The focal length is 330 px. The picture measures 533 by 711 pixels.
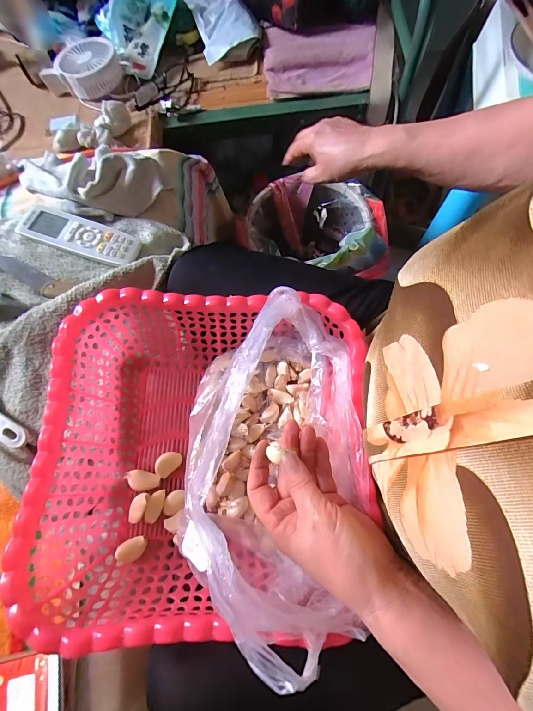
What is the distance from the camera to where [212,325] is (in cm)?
38.4

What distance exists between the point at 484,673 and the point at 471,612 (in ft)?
0.167

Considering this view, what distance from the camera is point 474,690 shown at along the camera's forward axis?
0.622 feet

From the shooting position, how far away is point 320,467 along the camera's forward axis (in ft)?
0.994

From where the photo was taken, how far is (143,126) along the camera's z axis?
672mm

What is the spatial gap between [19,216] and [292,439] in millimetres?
513

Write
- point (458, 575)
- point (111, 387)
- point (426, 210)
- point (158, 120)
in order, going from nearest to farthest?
point (458, 575), point (111, 387), point (158, 120), point (426, 210)

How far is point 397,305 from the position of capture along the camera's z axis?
240 millimetres

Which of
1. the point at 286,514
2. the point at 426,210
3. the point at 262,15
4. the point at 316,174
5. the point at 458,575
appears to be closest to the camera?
the point at 458,575

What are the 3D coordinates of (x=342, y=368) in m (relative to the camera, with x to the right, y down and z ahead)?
(0.079, 0.013, 0.343)

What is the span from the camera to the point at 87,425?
13.20 inches

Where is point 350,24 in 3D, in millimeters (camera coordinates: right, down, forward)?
(164, -647, 645)

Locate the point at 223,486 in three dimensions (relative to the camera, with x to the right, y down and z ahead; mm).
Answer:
(-45, 135, 341)

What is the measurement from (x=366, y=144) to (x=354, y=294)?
0.611ft

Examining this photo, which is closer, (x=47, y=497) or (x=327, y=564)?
(x=327, y=564)

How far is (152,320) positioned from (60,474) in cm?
17.8

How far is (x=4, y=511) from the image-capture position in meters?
0.343

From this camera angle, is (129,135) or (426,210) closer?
(129,135)

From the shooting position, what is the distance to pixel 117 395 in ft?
1.257

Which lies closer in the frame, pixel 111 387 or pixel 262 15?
pixel 111 387

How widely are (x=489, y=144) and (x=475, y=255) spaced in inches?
9.09

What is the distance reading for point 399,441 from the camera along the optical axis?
22.6 cm

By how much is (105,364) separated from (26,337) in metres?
0.098
